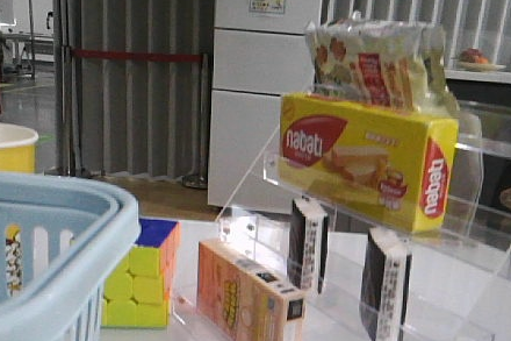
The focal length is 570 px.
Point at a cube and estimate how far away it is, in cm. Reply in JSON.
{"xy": [139, 276], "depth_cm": 56.3}
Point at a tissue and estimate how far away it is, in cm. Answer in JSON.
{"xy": [308, 244], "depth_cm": 49.9}
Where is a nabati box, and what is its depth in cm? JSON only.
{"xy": [364, 158], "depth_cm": 50.3}
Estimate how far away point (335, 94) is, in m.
0.585
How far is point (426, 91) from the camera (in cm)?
50.5
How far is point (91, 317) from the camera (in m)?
0.350
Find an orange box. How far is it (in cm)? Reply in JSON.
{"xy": [243, 303], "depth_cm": 53.1}
